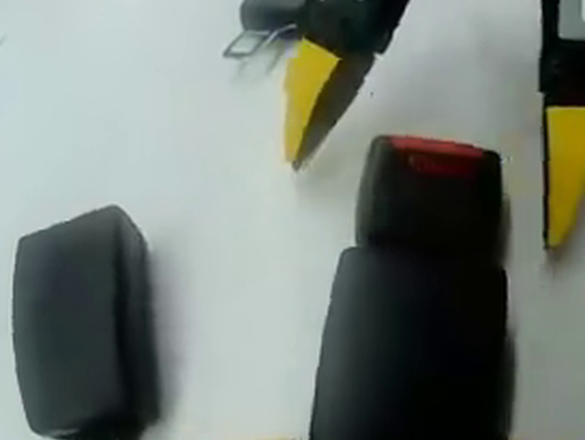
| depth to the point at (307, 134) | 17.3 centimetres |
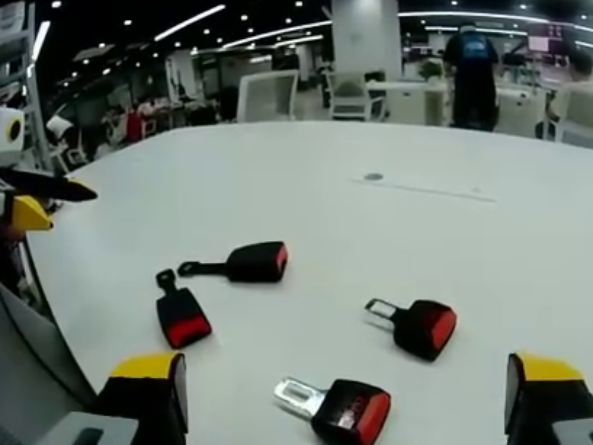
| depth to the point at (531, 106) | 245.0 centimetres |
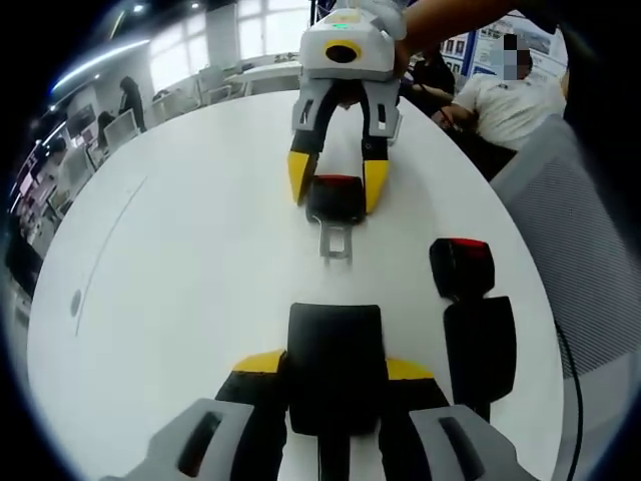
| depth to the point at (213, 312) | 13.9 centimetres |
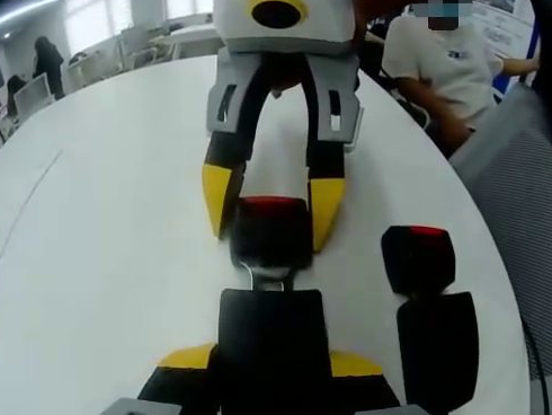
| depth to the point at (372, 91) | 41.3 centimetres |
